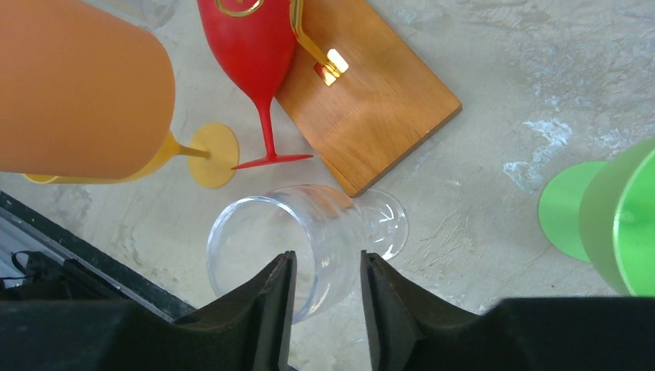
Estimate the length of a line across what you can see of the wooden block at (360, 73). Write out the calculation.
Physical size ≈ 11.7 cm
Edges: (298, 126), (401, 40)
Size in pixels = √((401 - 298)² + (126 - 40)²) = 134 px
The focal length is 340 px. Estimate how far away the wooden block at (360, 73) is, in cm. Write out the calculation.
Distance from the camera = focal length × physical size / size in pixels = 340 × 11.7 / 134 = 29.7 cm
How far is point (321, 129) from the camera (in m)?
0.31
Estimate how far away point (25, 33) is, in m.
0.11
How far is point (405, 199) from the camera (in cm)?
29.6
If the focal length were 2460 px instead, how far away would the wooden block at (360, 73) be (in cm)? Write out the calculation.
Distance from the camera = focal length × physical size / size in pixels = 2460 × 11.7 / 134 = 214.8 cm
